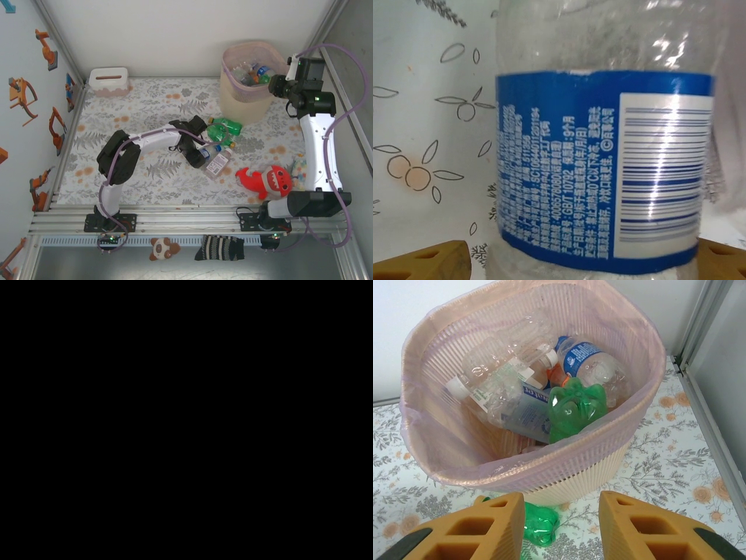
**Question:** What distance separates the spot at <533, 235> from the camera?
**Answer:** 0.066 m

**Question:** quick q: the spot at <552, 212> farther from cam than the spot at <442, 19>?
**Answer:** no

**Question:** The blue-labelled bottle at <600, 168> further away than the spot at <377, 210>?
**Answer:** no

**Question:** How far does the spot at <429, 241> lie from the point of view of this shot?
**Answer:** 0.114 m

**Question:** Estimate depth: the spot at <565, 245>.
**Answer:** 0.062 m

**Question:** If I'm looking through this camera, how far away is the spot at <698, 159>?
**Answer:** 0.062 m

